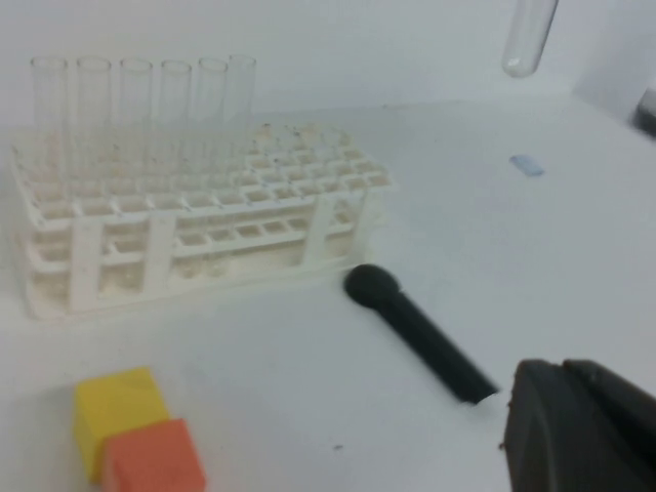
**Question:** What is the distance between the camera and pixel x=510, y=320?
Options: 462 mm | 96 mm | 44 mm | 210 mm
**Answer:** 462 mm

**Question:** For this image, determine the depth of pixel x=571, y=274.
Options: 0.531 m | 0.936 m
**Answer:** 0.531 m

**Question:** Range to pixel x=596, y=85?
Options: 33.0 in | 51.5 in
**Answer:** 33.0 in

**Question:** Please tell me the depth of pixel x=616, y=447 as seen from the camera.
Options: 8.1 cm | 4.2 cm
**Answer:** 8.1 cm

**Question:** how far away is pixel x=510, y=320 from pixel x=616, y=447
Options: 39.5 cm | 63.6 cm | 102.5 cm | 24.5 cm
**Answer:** 39.5 cm

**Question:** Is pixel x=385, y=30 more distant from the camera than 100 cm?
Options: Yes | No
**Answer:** No

